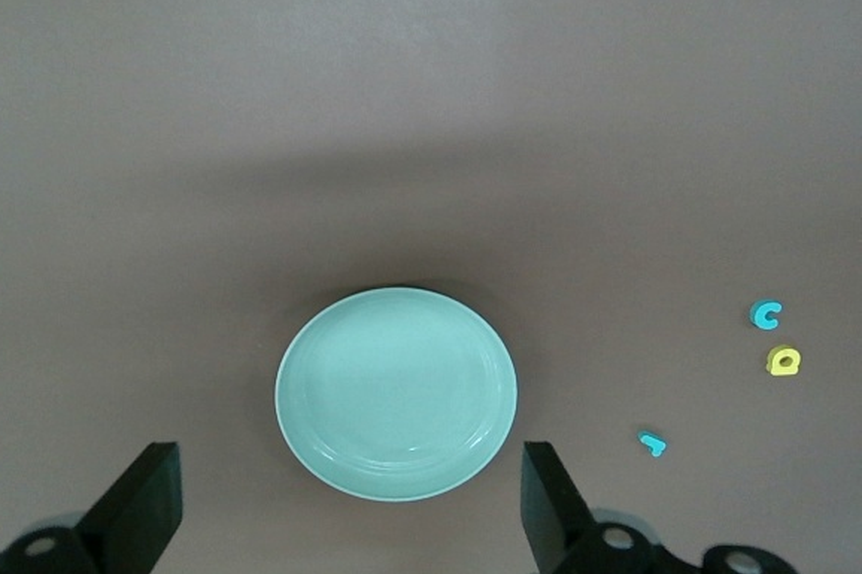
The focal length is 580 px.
(1) Camera distance of the green plate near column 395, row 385? I need it in mm. Leave out the unit.
Solution: 491
(2) Relative to where the hand is now, is the green plate left or right?
Solution: right
